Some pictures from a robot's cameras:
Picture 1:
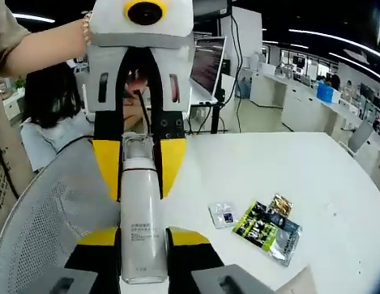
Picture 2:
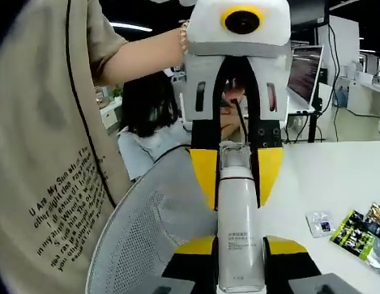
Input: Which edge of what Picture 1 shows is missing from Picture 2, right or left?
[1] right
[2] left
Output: 1
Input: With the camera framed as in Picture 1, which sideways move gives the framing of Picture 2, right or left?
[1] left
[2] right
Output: 1
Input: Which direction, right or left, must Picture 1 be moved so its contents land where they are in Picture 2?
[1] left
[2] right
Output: 2
